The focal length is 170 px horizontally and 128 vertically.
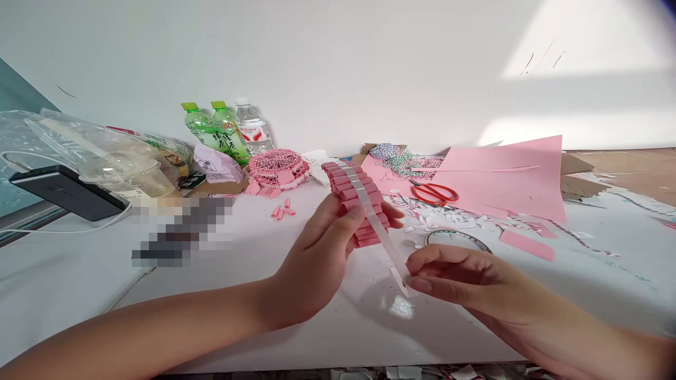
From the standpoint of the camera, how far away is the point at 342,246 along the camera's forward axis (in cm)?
10.6

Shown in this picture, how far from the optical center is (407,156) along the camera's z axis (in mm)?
484

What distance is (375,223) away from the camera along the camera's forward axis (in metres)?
0.134

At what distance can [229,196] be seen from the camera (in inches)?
15.07

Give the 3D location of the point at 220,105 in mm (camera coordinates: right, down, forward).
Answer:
(-264, -271, 397)

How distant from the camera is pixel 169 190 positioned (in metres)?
0.334

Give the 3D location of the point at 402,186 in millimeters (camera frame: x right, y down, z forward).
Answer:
(161, -16, 386)

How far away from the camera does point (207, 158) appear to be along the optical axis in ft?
1.196

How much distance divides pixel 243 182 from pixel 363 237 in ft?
1.275

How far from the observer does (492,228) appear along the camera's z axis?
0.280m

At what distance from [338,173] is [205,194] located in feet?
1.282

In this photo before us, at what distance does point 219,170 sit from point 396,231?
0.397 m

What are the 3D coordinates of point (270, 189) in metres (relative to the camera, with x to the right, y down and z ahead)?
(-0.140, -0.008, 0.380)

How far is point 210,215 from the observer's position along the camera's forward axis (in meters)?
0.317

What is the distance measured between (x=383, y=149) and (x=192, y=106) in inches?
19.42

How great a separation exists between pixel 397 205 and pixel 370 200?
0.231 m

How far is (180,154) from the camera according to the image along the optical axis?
1.361 ft
